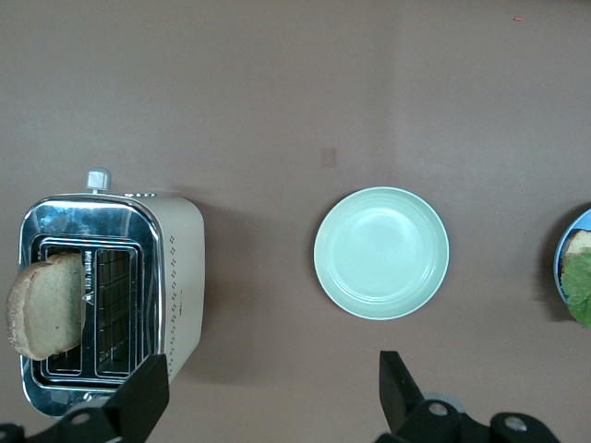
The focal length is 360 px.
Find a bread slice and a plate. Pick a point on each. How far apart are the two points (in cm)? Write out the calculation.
Bread slice: at (46, 304), depth ≈ 35.3 cm
Plate: at (382, 245), depth ≈ 54.2 cm
Gap in the image plane ≈ 38.2 cm
Depth gap = 54.2 - 35.3 = 18.9 cm
Distance = sqrt(gap in the image plane^2 + depth gap^2) = sqrt(38.2^2 + 18.9^2) = 42.6 cm
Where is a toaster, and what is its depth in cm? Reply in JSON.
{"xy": [138, 244], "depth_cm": 36.7}
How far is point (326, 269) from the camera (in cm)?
53.8
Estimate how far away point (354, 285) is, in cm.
54.7
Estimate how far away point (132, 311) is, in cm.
37.6
